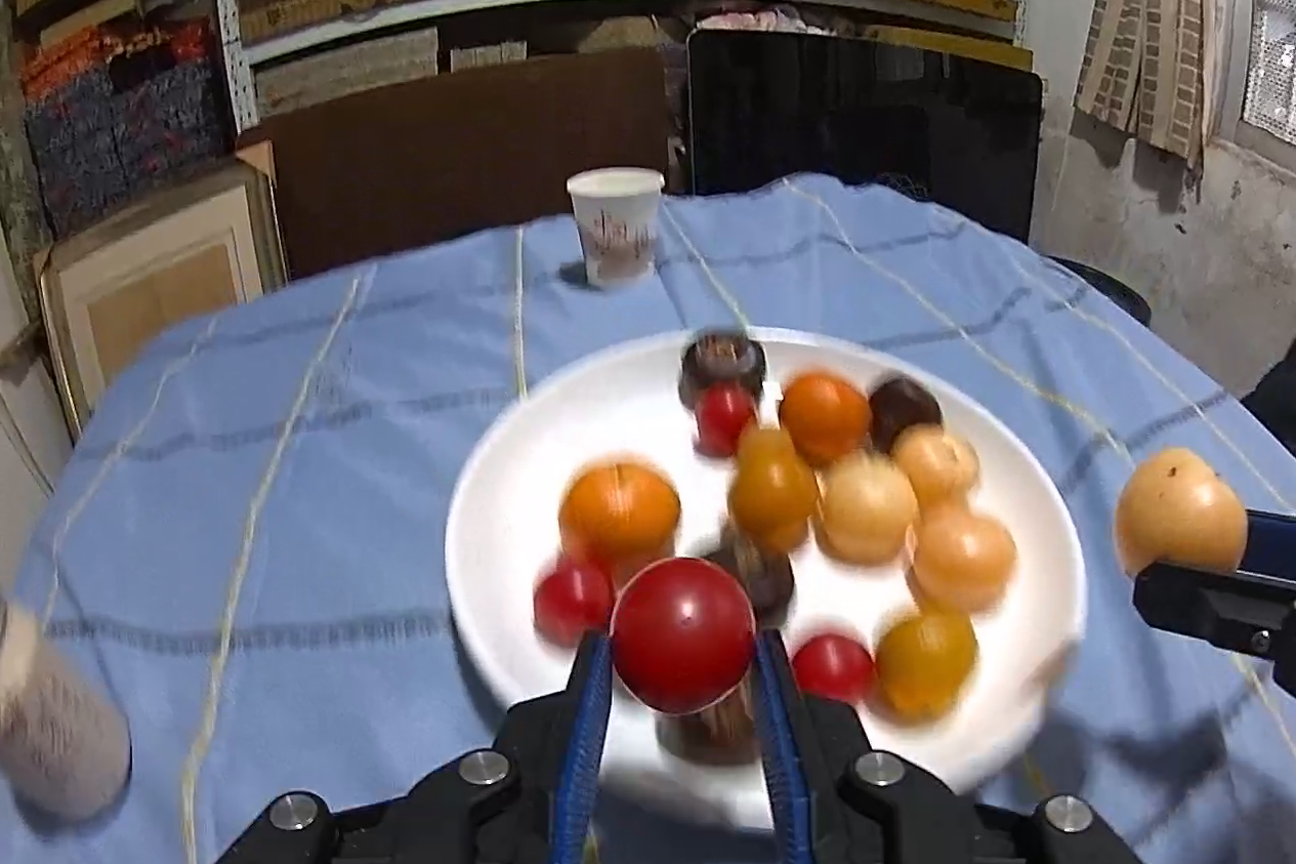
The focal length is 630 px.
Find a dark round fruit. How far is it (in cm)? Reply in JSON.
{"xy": [901, 405], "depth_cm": 27.9}
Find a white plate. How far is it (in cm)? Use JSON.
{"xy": [611, 405], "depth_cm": 31.3}
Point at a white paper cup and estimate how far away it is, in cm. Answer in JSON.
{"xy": [616, 201], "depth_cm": 41.7}
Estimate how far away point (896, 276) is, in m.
0.496
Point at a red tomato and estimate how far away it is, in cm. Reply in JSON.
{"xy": [684, 622], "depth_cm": 11.3}
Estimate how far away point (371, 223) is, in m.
1.085
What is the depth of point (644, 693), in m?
0.115
